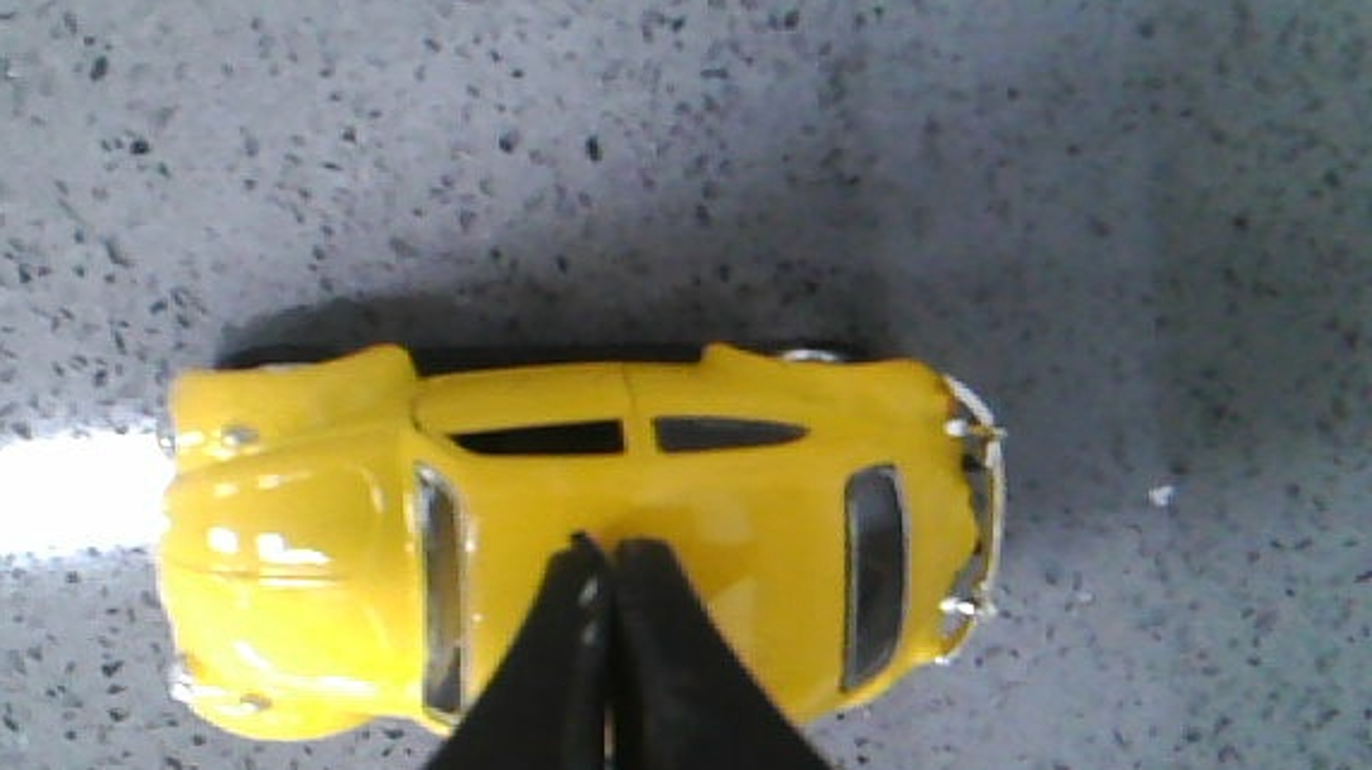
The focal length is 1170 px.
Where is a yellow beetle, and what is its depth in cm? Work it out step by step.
Location: (368, 509)
Endpoints: (162, 548), (1002, 519)
Size in pixels = √((1002 - 162)² + (548 - 519)²) = 841 px
True size ≈ 10.0 cm
Distance = focal length · true size / size in pixels = 1170 · 10.0 / 841 = 13.9 cm
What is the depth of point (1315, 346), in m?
0.175
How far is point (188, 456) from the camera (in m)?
0.138
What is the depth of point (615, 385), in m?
0.134
